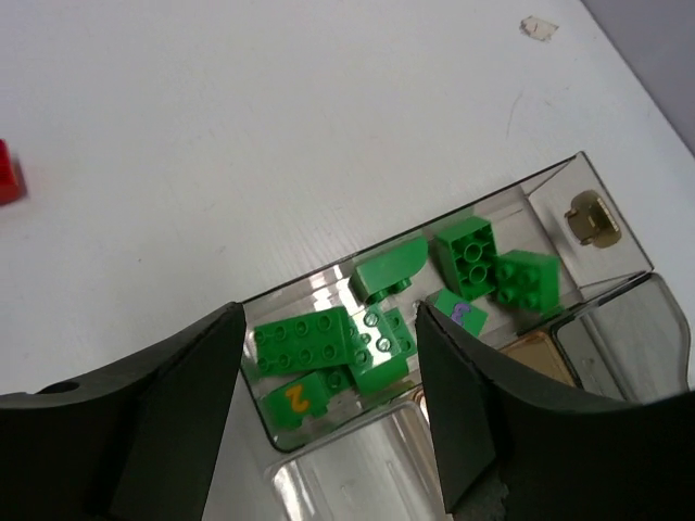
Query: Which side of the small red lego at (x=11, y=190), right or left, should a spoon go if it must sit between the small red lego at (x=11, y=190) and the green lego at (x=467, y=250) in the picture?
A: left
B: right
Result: B
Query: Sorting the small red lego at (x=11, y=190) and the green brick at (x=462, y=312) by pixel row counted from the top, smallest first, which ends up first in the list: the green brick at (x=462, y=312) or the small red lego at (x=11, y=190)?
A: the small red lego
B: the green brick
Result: A
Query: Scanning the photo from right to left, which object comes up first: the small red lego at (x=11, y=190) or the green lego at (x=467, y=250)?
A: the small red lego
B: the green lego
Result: B
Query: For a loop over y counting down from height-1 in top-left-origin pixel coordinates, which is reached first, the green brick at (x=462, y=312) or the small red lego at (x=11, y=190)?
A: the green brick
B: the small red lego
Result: A
